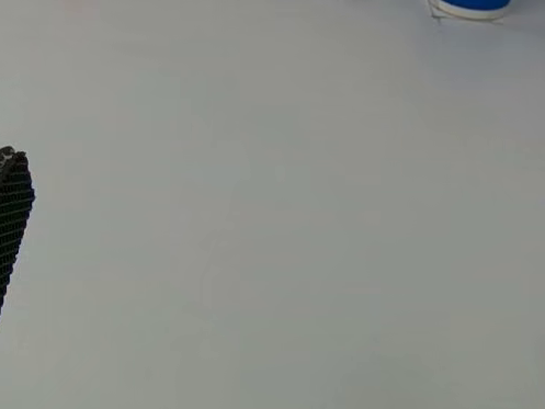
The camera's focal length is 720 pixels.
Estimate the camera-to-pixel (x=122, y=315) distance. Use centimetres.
approx. 27.3 centimeters

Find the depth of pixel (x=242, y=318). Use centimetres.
approx. 27.8 centimeters

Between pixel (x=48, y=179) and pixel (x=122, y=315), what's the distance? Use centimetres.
approx. 9.2 centimeters

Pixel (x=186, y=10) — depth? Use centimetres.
approx. 48.0 centimeters

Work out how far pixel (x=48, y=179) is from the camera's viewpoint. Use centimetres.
approx. 33.0 centimeters

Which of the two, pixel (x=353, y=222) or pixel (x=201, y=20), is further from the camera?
pixel (x=201, y=20)

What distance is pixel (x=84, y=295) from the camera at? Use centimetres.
approx. 27.8 centimeters

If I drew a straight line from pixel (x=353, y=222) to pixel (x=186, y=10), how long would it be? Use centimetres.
approx. 22.6 centimeters

